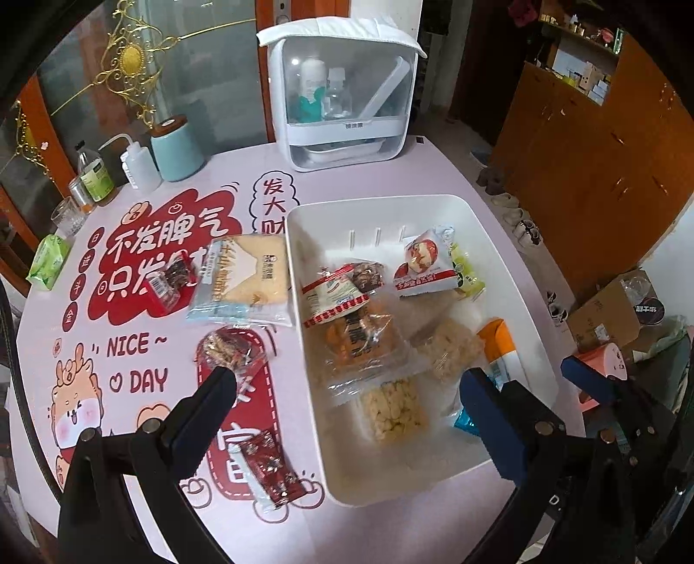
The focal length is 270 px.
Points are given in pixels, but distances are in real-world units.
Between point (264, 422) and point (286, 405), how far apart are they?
32mm

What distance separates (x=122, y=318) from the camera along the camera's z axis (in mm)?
312

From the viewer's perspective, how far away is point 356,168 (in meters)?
0.50

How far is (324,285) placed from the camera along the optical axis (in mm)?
312

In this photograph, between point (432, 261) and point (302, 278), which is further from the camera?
point (302, 278)

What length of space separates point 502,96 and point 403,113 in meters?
2.48

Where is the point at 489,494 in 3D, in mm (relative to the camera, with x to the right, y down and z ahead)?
(175, 241, 217)

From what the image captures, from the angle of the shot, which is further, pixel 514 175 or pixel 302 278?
pixel 514 175

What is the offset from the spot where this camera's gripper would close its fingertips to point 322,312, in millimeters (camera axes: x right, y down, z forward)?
(-22, -17, 136)

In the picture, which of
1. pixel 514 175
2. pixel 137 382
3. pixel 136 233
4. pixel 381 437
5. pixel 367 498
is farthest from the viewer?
pixel 514 175

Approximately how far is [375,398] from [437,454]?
105mm

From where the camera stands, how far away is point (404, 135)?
0.47m

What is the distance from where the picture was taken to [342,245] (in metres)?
0.38

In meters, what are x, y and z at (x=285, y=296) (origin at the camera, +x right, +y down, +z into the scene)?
(-0.074, 0.003, 0.328)

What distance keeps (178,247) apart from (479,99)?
311.7cm

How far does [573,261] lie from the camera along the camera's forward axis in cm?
123.9

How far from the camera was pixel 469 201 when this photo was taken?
470 mm

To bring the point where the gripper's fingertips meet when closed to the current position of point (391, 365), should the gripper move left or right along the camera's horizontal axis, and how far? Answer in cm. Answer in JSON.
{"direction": "right", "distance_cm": 4.3}

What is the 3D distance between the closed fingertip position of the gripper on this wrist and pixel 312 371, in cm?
10.6

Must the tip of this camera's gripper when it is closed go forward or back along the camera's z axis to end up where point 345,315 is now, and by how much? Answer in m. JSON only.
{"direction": "forward", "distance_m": 0.146}

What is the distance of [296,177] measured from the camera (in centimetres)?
48.1

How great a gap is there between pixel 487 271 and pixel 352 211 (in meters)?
0.19

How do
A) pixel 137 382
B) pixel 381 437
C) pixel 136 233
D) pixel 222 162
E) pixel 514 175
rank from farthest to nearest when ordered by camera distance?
pixel 514 175, pixel 222 162, pixel 136 233, pixel 137 382, pixel 381 437

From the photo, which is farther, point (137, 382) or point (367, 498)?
point (137, 382)

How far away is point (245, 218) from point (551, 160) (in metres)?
1.85

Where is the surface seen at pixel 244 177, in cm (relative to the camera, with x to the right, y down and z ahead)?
(-20.4, -23.8, 48.1)

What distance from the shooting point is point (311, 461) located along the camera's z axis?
0.803 feet
